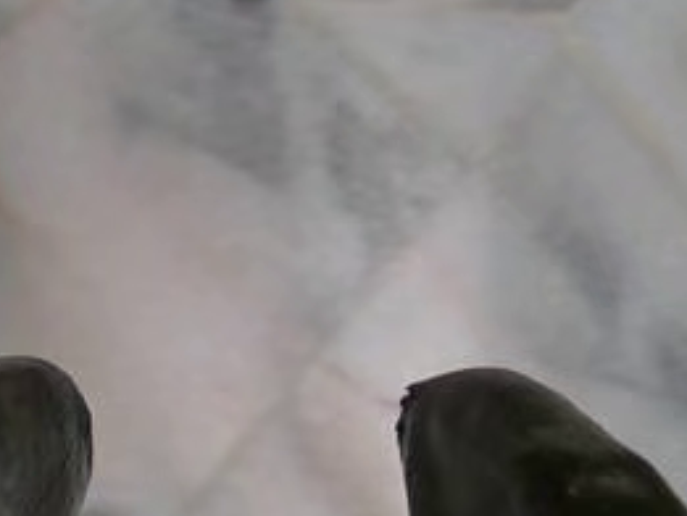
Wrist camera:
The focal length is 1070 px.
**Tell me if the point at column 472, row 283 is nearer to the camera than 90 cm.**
Yes.

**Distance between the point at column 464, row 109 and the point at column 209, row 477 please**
About 27.6 cm.

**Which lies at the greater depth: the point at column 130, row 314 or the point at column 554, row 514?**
The point at column 130, row 314.

